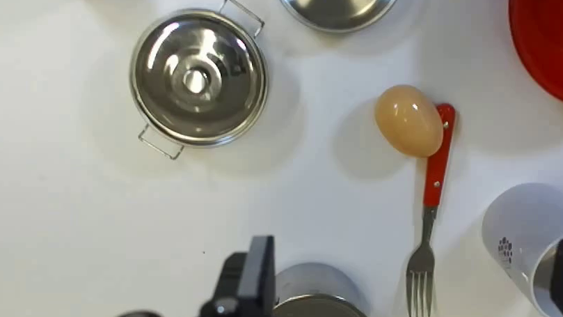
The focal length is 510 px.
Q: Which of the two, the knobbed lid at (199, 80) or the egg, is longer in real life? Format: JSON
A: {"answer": "knobbed lid"}
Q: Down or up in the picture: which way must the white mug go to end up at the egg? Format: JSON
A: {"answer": "up"}
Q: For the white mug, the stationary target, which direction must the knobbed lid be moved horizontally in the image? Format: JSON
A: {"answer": "right"}
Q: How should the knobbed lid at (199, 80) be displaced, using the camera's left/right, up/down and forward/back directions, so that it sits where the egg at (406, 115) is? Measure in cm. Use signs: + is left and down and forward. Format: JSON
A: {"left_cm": -15.4, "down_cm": 2.4, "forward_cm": 1.1}
